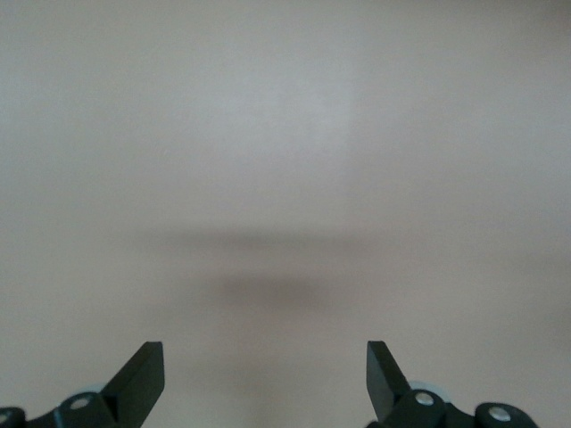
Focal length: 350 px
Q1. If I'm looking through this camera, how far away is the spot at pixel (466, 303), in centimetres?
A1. 54.9 centimetres.

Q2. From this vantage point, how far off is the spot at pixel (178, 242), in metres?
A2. 0.525 metres.

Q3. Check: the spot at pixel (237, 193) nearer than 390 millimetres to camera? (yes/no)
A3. No.

